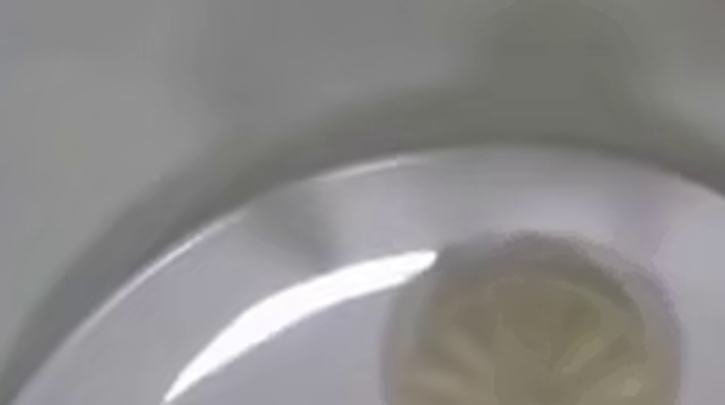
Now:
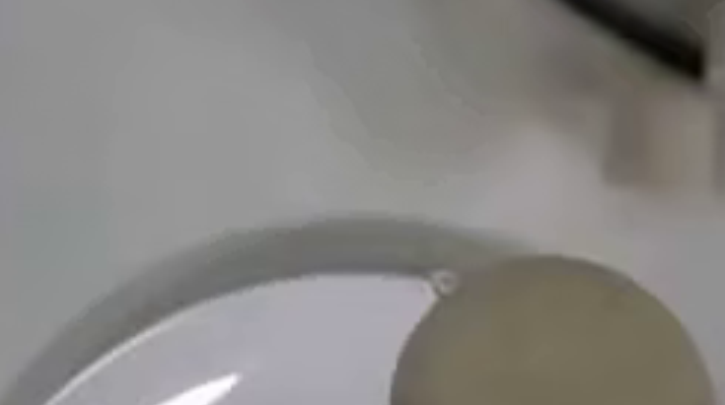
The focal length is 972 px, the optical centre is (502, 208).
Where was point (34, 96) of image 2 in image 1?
out of view
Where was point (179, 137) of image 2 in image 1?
out of view
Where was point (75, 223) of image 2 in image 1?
[115, 93]
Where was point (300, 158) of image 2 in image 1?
[400, 5]
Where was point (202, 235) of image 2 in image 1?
[278, 105]
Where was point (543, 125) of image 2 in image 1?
out of view
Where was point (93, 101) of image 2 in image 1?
out of view
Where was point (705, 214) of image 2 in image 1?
out of view
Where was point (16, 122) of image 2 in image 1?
out of view
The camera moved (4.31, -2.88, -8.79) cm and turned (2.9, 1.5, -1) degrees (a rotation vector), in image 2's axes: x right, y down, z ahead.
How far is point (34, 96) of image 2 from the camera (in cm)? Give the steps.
In image 1: out of view, so can't triangulate
Estimated depth ≈ 39.2 cm
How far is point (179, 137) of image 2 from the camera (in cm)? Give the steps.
In image 1: out of view, so can't triangulate
Estimated depth ≈ 39.5 cm
